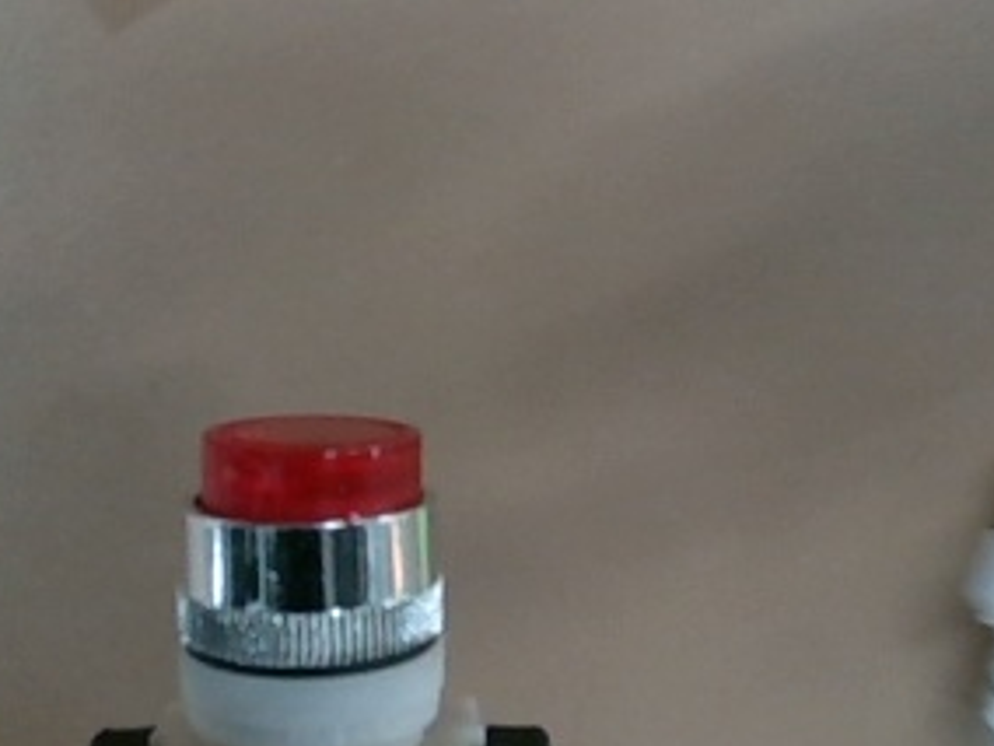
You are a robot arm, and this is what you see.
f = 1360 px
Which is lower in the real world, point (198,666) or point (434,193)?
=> point (434,193)
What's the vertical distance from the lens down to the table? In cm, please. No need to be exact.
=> roughly 22 centimeters
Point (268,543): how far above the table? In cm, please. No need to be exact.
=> roughly 9 centimeters
